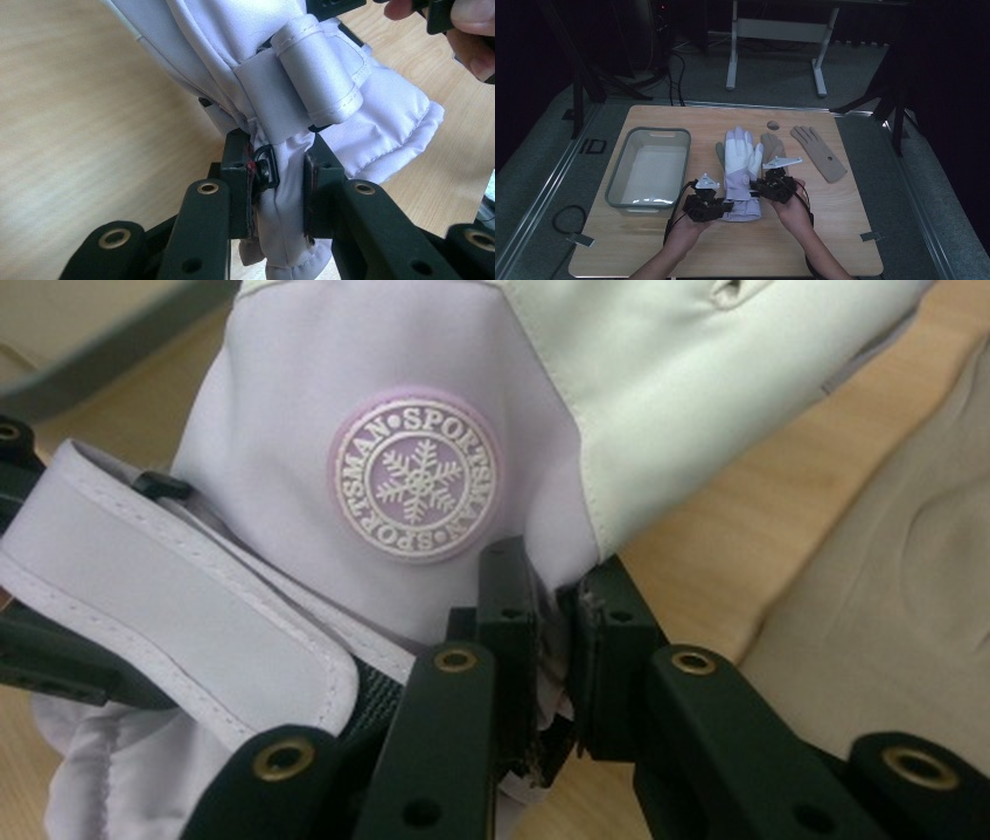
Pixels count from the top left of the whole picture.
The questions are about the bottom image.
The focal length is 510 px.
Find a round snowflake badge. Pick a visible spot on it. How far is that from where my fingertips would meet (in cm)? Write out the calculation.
Where the fingertips would meet: at (533, 589), depth ≈ 11.2 cm
Round snowflake badge: at (416, 477), depth ≈ 8.9 cm
Forward = object depth - fingertip depth = 8.9 - 11.2 = -2.3 cm
Right of the fingertips ≈ -2.2 cm
Down from the fingertips ≈ -2.1 cm
Distance = sqrt(forward^2 + right^2 + down^2) = sqrt((-2.3)^2 + (-2.2)^2 + (-2.1)^2) = 3.8 cm
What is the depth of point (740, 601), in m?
0.190
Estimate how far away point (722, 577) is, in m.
0.196
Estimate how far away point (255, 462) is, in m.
0.093
